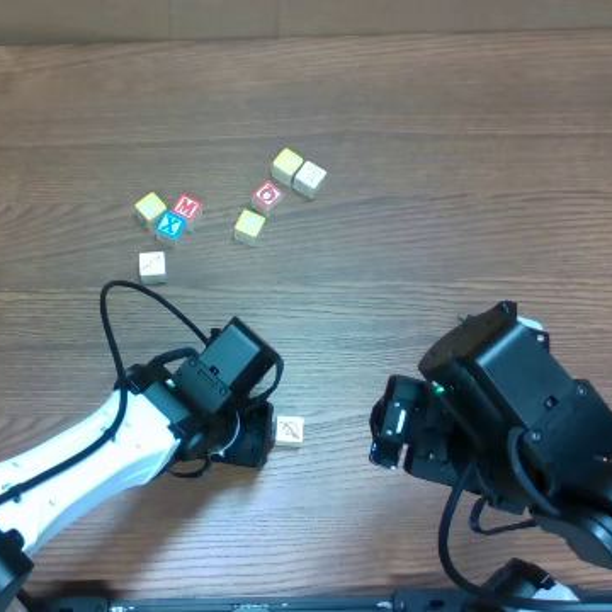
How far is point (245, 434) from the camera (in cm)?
76.5
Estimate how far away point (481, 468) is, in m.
0.493
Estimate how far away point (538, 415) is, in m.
0.413
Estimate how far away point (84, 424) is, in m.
0.545
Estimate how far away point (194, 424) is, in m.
0.598
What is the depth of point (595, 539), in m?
0.368
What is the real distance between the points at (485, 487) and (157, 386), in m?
0.249
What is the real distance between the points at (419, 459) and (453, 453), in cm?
2.4
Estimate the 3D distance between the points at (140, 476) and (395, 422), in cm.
19.0
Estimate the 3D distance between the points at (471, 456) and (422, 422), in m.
0.042
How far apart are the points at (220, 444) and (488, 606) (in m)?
0.276
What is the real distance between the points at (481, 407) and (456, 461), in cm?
10.6
